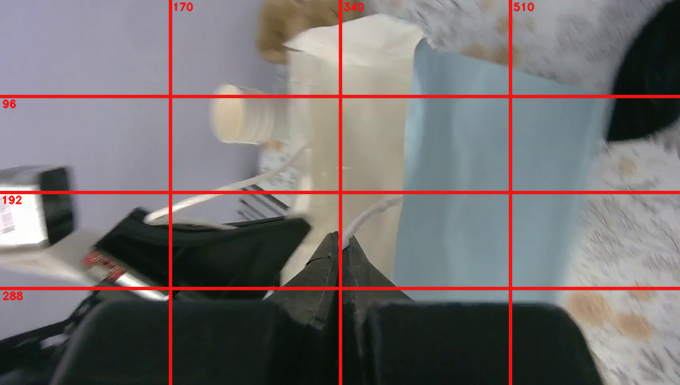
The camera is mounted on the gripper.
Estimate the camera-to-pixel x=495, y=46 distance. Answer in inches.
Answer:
16.8 inches.
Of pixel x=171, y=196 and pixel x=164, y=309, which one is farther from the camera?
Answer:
Pixel x=171, y=196.
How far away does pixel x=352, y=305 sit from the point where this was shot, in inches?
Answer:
2.9 inches.
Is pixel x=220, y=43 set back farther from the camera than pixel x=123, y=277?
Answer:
Yes.
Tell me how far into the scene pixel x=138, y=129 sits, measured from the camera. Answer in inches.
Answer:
23.1 inches.
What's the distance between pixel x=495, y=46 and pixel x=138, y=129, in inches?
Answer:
22.3 inches.
